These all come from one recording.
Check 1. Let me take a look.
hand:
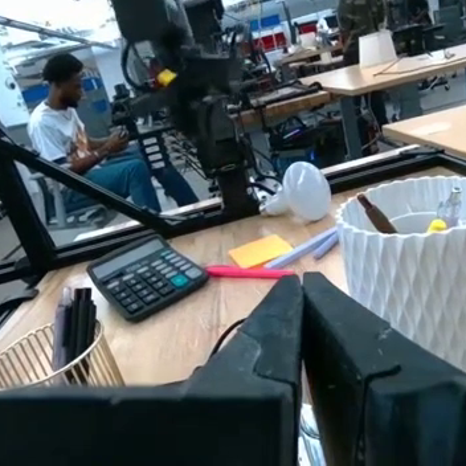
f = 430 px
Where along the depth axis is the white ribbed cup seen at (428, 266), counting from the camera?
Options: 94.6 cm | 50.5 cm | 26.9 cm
26.9 cm
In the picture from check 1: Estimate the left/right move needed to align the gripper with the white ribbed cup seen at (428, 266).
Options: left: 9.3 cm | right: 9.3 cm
right: 9.3 cm
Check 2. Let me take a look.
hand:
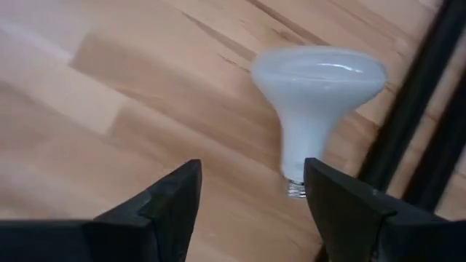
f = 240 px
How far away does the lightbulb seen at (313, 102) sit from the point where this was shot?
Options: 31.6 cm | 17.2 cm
17.2 cm
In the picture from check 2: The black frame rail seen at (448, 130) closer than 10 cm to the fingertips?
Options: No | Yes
No
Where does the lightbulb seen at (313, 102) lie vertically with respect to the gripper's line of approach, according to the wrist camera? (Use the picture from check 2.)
Up: 1.4 cm.
